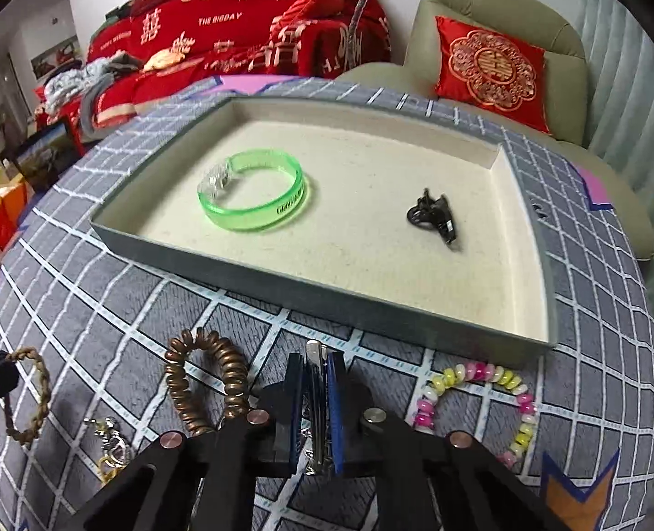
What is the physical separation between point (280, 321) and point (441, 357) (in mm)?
87

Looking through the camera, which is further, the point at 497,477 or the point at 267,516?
the point at 267,516

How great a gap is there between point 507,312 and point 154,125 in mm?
455

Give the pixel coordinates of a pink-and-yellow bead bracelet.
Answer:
(476, 400)

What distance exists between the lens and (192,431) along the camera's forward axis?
0.101 m

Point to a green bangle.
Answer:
(257, 190)

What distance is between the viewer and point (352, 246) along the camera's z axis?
0.171 meters

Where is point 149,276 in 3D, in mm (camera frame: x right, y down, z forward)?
(-114, 5, 157)

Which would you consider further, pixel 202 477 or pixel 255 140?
pixel 255 140

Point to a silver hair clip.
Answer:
[314, 352]

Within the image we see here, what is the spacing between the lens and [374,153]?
0.240 meters

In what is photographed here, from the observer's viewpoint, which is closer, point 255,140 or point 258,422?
point 258,422

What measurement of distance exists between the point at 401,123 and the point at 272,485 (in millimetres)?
295

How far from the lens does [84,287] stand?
15.1 cm

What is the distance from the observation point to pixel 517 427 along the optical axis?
0.107 meters

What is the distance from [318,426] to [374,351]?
0.156 feet

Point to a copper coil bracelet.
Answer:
(206, 382)

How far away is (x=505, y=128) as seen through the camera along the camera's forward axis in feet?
1.096

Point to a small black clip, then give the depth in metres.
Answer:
(433, 213), 0.174 metres

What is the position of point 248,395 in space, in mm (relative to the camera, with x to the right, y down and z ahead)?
(-36, 60, 117)

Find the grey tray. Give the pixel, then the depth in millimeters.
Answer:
(321, 295), 121 millimeters

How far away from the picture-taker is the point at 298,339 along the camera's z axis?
0.137 m

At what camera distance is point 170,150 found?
206 millimetres
